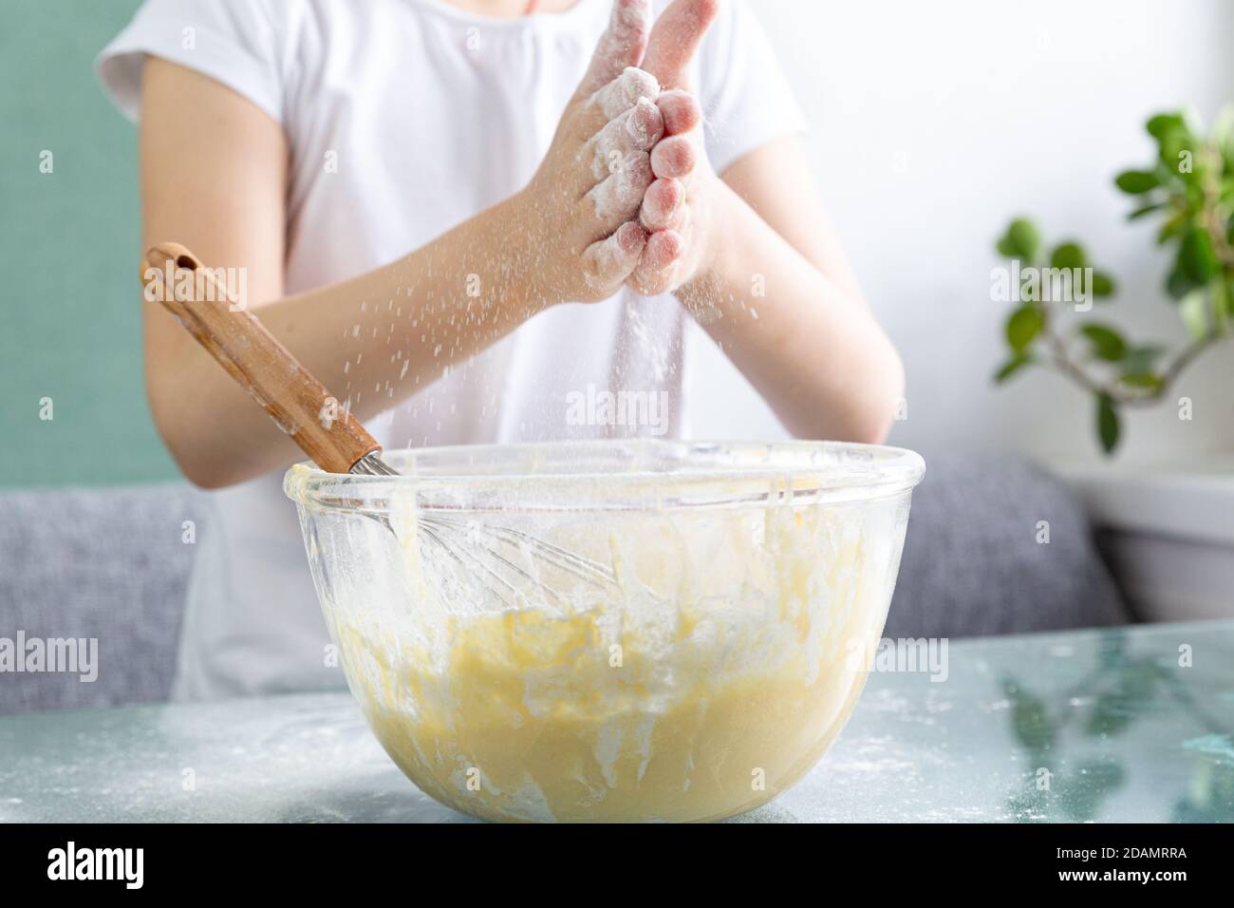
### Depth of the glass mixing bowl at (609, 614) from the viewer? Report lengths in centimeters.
Its depth is about 72 centimeters.

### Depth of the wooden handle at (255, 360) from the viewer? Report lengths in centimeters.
Its depth is about 78 centimeters.

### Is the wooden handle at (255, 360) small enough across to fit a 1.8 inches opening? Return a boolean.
true

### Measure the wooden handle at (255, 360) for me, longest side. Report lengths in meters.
Estimated 0.12 meters.

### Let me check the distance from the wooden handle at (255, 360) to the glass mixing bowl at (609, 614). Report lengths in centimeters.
Roughly 18 centimeters.

